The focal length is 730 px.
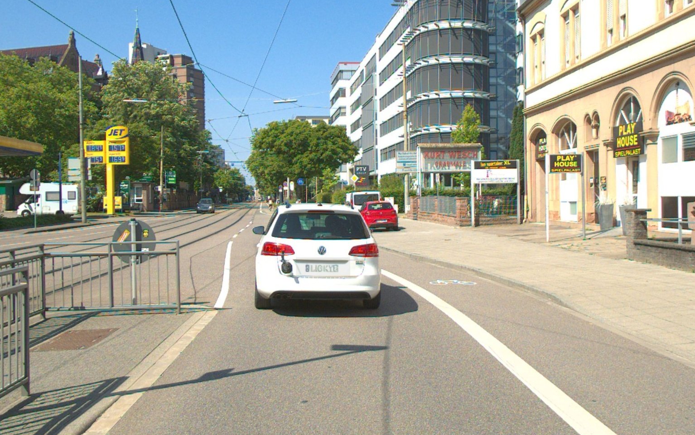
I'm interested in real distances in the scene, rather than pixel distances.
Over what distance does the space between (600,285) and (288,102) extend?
4211 cm

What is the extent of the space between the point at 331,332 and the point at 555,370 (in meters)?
2.78

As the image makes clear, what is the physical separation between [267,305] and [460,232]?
771 inches

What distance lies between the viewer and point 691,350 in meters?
7.69

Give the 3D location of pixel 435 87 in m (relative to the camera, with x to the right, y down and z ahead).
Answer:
(8.33, -11.68, 68.87)

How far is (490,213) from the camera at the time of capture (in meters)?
34.8

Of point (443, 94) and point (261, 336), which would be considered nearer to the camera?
point (261, 336)

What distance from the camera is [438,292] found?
12294mm

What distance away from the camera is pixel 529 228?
90.6 ft

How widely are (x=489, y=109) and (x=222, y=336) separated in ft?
232

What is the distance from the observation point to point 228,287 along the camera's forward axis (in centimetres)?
1283

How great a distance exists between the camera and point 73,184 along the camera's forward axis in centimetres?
6305

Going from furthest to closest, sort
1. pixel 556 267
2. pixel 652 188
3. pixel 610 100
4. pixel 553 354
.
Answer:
1. pixel 610 100
2. pixel 652 188
3. pixel 556 267
4. pixel 553 354

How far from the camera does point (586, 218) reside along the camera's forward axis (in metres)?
27.0

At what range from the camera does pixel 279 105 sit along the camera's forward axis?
172ft

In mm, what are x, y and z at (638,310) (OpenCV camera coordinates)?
(3832, 1171, 9702)

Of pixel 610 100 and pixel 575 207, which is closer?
pixel 610 100

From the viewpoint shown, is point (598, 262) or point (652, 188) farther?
point (652, 188)

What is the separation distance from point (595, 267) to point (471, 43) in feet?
189

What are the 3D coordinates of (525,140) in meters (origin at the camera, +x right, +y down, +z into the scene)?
(8.23, -3.37, 33.84)

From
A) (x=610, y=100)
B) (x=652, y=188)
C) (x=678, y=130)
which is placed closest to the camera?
(x=678, y=130)

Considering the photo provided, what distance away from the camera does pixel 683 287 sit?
11438mm

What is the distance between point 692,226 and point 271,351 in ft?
36.5
